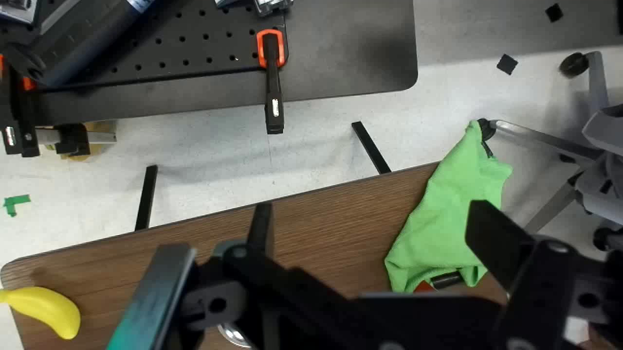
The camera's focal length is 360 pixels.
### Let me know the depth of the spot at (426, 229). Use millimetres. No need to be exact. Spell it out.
Four hundred forty-nine millimetres

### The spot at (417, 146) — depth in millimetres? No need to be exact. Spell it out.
One thousand one hundred fifty-six millimetres

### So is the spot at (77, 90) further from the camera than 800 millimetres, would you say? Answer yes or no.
No

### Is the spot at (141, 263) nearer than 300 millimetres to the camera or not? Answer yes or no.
No

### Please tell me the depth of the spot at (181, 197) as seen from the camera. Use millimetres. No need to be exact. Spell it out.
One thousand one hundred thirty-one millimetres

